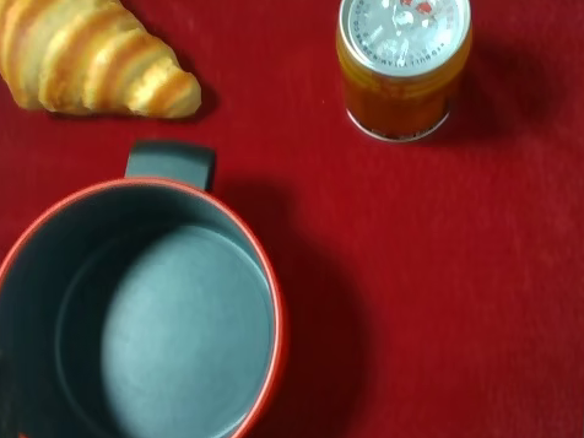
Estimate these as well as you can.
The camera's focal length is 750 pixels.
[request] what is distance of point [507, 216] to the camera
Round it.
[reply] Approx. 42 centimeters
[request] camera to point [535, 281] distance pls
Round it.
[reply] Approx. 41 centimeters
[request] Depth to point [466, 405], please. Round it.
[reply] Approx. 40 centimeters
[request] How far back from the lens is point [338, 233]? Round it.
[reply] Approx. 42 centimeters
[request] In this picture, how far from the camera is point [330, 149]? Round it.
[reply] Approx. 43 centimeters
[request] Does point [389, 302] fall at a range of less than 100 centimeters from the camera?
[reply] Yes
